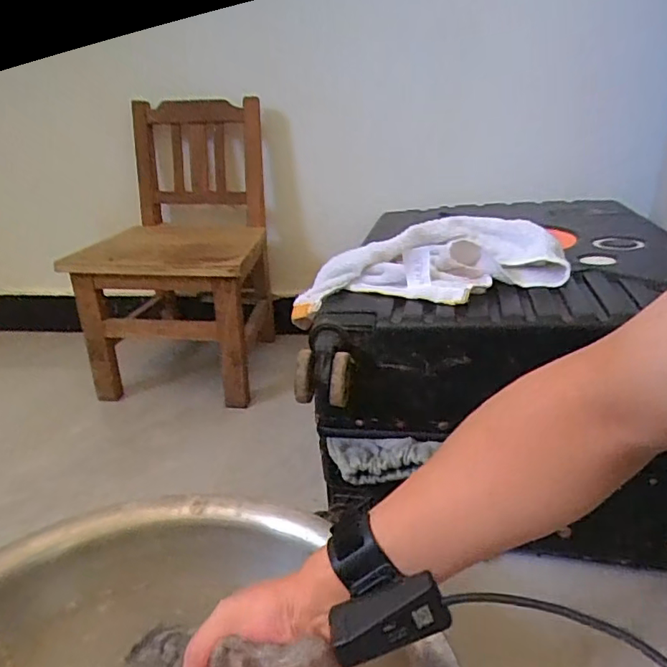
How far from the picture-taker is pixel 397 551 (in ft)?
1.171

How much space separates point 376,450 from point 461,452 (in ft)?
0.753

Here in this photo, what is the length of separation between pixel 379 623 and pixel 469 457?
0.112 m

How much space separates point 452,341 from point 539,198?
584 mm

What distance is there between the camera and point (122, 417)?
3.095 ft

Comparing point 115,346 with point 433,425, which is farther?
point 115,346

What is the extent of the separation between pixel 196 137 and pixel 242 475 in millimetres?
679

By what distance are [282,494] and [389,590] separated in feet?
1.443

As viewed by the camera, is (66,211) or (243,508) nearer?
(243,508)

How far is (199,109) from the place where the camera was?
1.039 meters

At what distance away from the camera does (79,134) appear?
110.8cm

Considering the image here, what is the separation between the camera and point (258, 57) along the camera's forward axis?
0.885m

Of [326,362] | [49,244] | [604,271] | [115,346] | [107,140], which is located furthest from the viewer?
[49,244]

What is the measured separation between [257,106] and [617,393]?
90.4cm

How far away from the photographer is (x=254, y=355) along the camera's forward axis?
3.511 feet

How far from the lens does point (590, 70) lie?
25.40 inches

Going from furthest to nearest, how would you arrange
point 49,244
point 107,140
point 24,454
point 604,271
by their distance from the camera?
point 49,244 > point 107,140 > point 24,454 > point 604,271

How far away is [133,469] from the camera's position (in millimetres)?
795

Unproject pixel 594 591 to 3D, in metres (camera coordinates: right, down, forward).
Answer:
(0.277, 0.274, 0.580)

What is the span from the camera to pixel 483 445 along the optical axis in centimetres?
34.2

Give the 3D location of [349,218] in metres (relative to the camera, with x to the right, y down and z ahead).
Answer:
(0.034, -0.244, 1.160)

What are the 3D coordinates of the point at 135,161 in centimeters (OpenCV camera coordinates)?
(-40.7, -35.4, 112.6)

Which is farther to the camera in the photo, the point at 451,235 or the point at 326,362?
the point at 451,235
